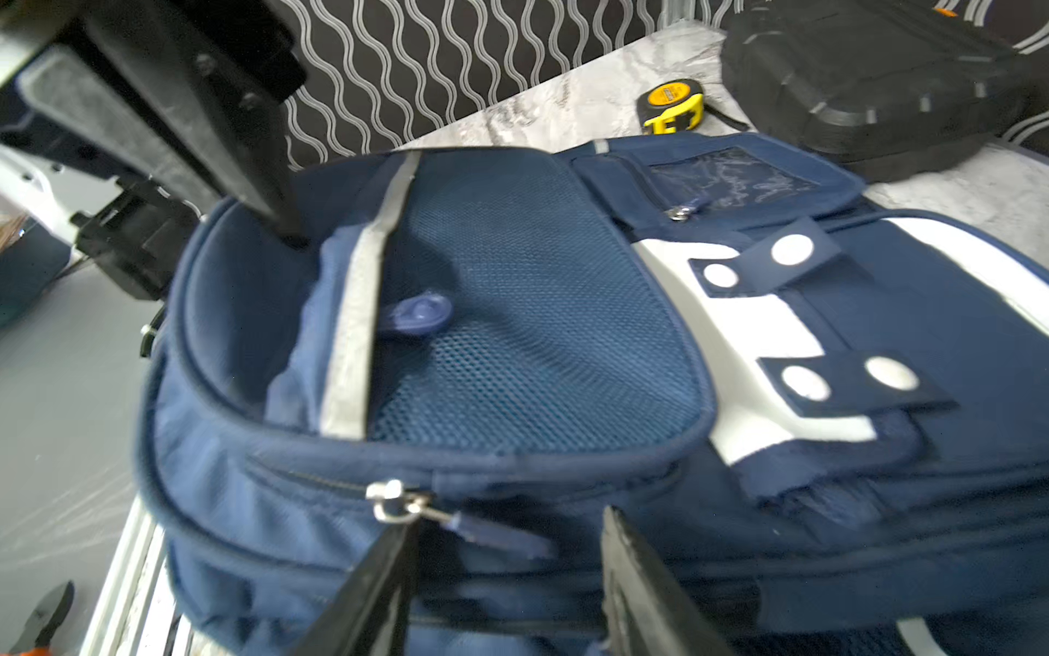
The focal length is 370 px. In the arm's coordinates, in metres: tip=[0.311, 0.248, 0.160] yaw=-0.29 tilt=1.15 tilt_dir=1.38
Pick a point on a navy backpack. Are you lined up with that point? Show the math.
Navy backpack: pixel (650, 326)
Where the gripper would land, going straight down: (513, 532)
Offset right in the image ≈ 0.049 m
Offset up in the image ≈ 0.063 m
Image right, in the arm's axes = (cos(yaw), sin(yaw)) = (cos(-0.29), sin(-0.29)) = (0.958, -0.286)
Image up, in the arm's axes = (-sin(yaw), cos(yaw)) = (0.286, 0.958)
Move = offset right · image right + offset up · image up = 0.049 · (0.958, -0.286) + 0.063 · (0.286, 0.958) = (0.065, 0.046) m
New position = tip + move = (0.311, 0.248) + (0.065, 0.046) = (0.376, 0.294) m
Distance to move = √(0.065² + 0.046²) = 0.080 m
Lined up (within 0.02 m)? 0.080 ≥ 0.02, so no
